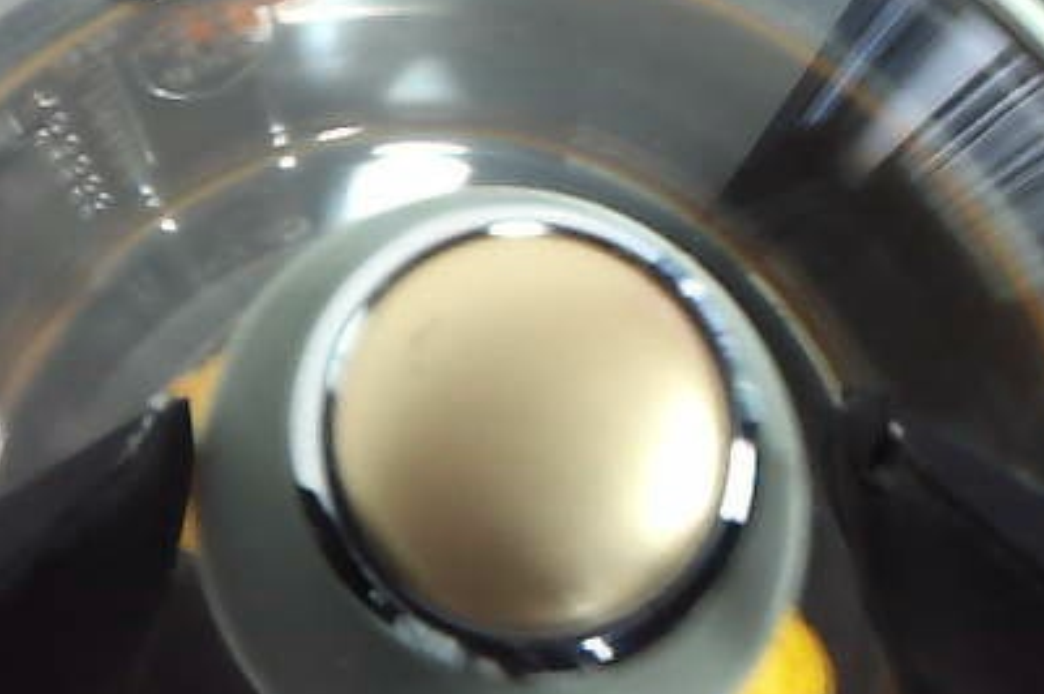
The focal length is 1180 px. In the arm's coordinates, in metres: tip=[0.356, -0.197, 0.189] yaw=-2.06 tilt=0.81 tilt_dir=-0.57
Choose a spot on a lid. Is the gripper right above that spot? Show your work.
Lid: pixel (236, 48)
Spot straight below the gripper: (512, 434)
Error right in the image ≈ -0.046 m
Error up in the image ≈ 0.084 m
Image right, in the arm's axes = (cos(yaw), sin(yaw)) = (cos(-2.06), sin(-2.06)) = (-0.470, -0.883)
Image up, in the arm's axes = (-sin(yaw), cos(yaw)) = (0.883, -0.470)
Move = error right × image right + error up × image up = -0.046 × (-0.470, -0.883) + 0.084 × (0.883, -0.470) = (0.096, 0.001) m
New position = tip + move = (0.356, -0.197) + (0.096, 0.001) = (0.452, -0.196) m
Length of the move = √(0.096² + 0.001²) = 0.096 m
Lined up (within 0.02 m)? 0.096 ≥ 0.02, so no
